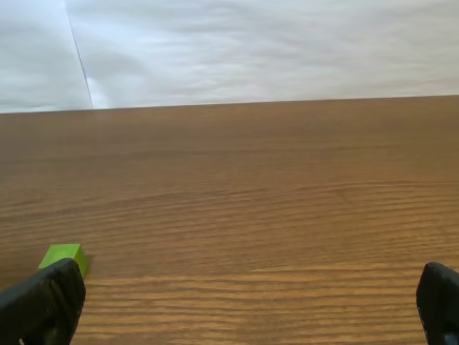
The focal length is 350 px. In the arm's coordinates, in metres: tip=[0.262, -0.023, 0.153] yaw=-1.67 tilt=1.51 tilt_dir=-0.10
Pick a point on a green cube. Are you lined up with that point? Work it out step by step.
Green cube: pixel (62, 250)
Spot straight below the gripper: below the image
Gap right in the image ~ -0.171 m
Gap up in the image ~ 0.152 m
Image right, in the arm's axes = (cos(yaw), sin(yaw)) = (cos(-1.67), sin(-1.67)) = (-0.099, -0.995)
Image up, in the arm's axes = (-sin(yaw), cos(yaw)) = (0.995, -0.099)
Move = gap right * image right + gap up * image up = -0.171 * (-0.099, -0.995) + 0.152 * (0.995, -0.099) = (0.168, 0.155) m
New position = tip + move = (0.262, -0.023) + (0.168, 0.155) = (0.430, 0.132) m
Length of the move = sqrt(0.168**2 + 0.155**2) = 0.229 m
Lined up (within 0.02 m)? 0.229 >= 0.02, so no
